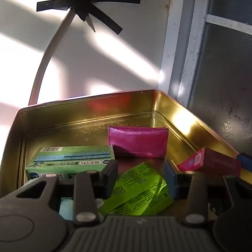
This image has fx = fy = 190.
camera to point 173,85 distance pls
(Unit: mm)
approximately 523 millimetres
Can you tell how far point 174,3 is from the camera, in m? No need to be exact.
approximately 0.39 metres
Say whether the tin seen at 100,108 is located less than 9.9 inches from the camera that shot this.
nope
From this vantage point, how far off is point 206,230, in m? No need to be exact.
approximately 0.05 metres
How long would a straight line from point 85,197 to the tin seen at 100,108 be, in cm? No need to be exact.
approximately 31 centimetres
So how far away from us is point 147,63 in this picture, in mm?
approximately 476 millimetres
